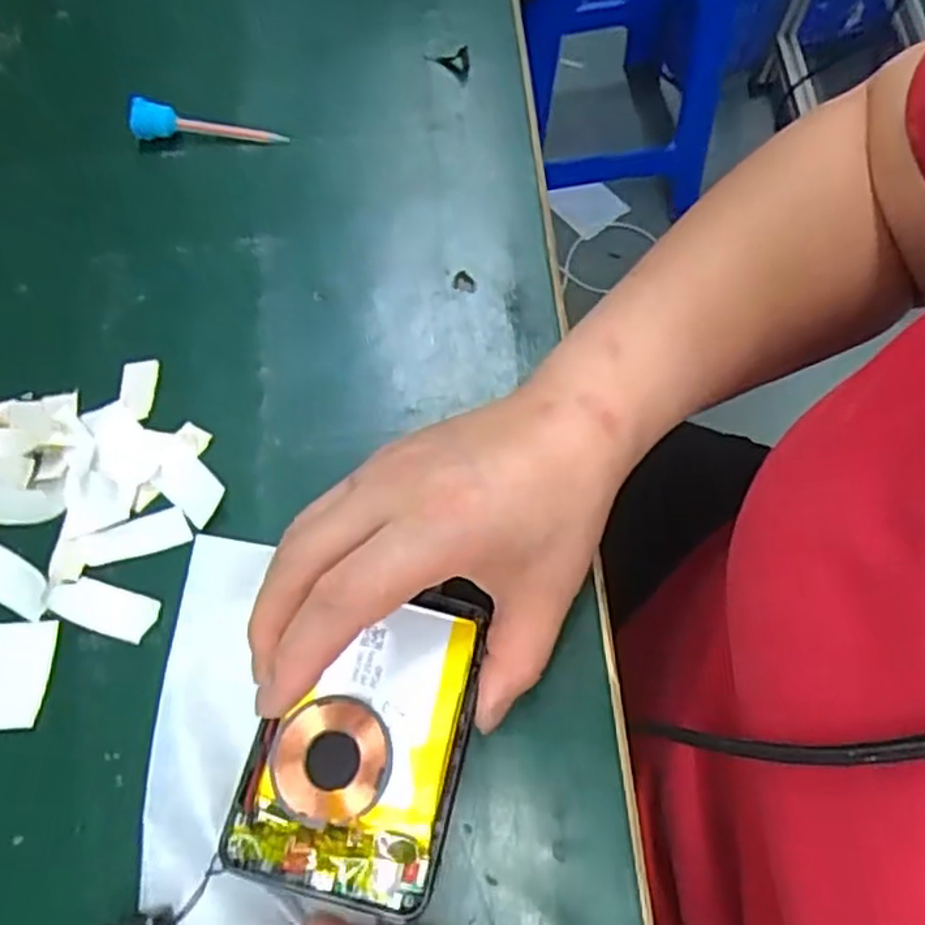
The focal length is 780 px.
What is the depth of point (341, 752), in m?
0.267
